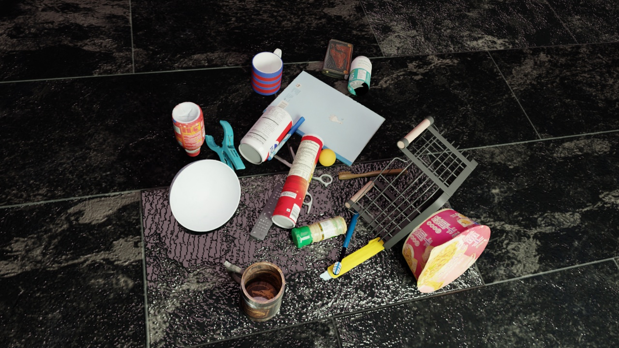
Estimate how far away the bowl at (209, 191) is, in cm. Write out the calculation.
Endpoints: (204, 159), (204, 232)
Physical size ~ 14.5 cm
Size in the image = 232 - 159 = 73 px
Focal length ~ 440 px
Distance = focal length * physical size / size in the image = 440 * 14.5 / 73 = 87.4 cm
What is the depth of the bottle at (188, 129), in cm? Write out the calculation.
Endpoints: (185, 102), (192, 156)
Physical size ~ 11.6 cm
Size in the image = sqrt((192 - 185)**2 + (156 - 102)**2) = 54 px
Distance = focal length * physical size / size in the image = 440 * 11.6 / 54 = 94.5 cm
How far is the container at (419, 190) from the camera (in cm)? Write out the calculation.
Endpoints: (368, 224), (450, 143)
Physical size ~ 23.0 cm
Size in the image = sqrt((450 - 368)**2 + (224 - 143)**2) = 115 px
Distance = focal length * physical size / size in the image = 440 * 23.0 / 115 = 88.0 cm
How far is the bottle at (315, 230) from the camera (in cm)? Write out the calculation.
Endpoints: (292, 239), (346, 224)
Physical size ~ 11.5 cm
Size in the image = sqrt((346 - 292)**2 + (239 - 224)**2) = 56 px
Distance = focal length * physical size / size in the image = 440 * 11.5 / 56 = 90.4 cm
